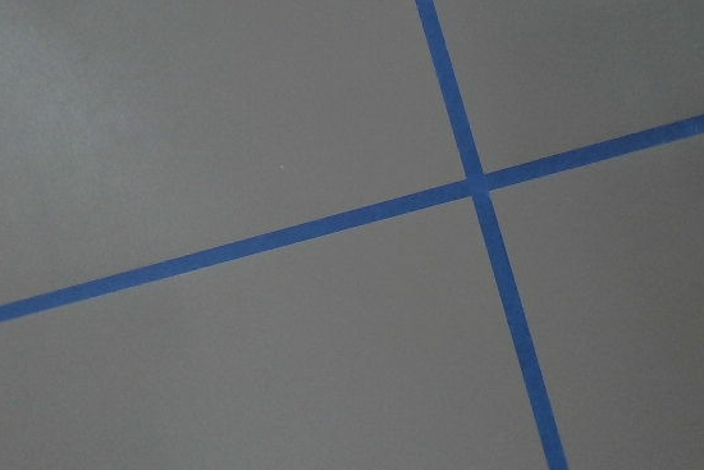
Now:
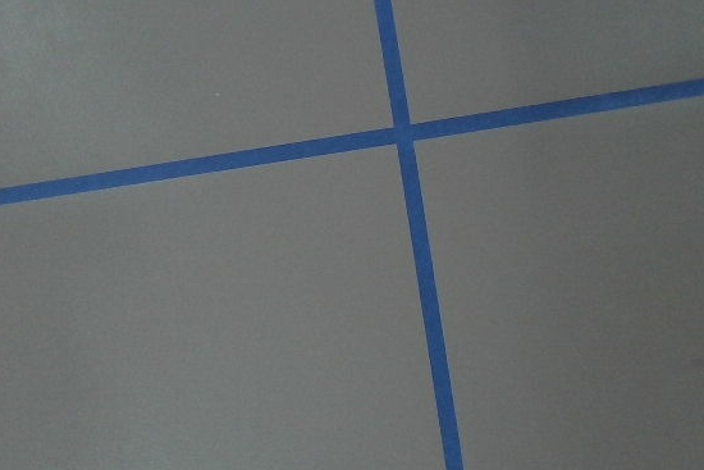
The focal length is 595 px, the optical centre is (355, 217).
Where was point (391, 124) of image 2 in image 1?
[463, 177]
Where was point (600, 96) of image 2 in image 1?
[682, 122]
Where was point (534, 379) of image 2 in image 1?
[654, 434]
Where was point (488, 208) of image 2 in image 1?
[578, 252]
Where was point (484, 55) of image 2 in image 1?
[552, 95]
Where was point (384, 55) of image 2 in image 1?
[447, 107]
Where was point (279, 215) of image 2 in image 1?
[358, 283]
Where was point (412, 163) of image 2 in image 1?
[490, 214]
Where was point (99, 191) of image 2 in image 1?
[173, 277]
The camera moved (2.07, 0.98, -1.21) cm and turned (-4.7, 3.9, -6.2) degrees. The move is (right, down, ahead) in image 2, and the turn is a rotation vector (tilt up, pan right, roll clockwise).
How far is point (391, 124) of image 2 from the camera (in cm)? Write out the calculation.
Match in image 1: (463, 177)
Lens distortion: small
Corrected for the turn = (463, 177) rotated by (4.7, -3.9, 6.2) degrees = (429, 138)
Shift in x = 429 - 391 = 38 px
Pixels from centre = 429 - 355 = 74 px
Depth = (focal length · move right - pixels from centre · move ahead) / shift = (595 · 2.07 - 74 · (-1.21)) / 38 = (1231.65 - (-89.54)) / 38 = 1321.19 / 38 = 34.8 cm
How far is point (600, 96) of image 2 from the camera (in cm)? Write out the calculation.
Match in image 1: (682, 122)
Lens distortion: small
Corrected for the turn = (682, 122) rotated by (4.7, -3.9, 6.2) degrees = (646, 109)
Shift in x = 646 - 600 = 46 px
Pixels from centre = 646 - 355 = 291 px
Depth = (focal length · move right - pixels from centre · move ahead) / shift = (595 · 2.07 - 291 · (-1.21)) / 46 = (1231.65 - (-352.11)) / 46 = 1583.76 / 46 = 34.4 cm
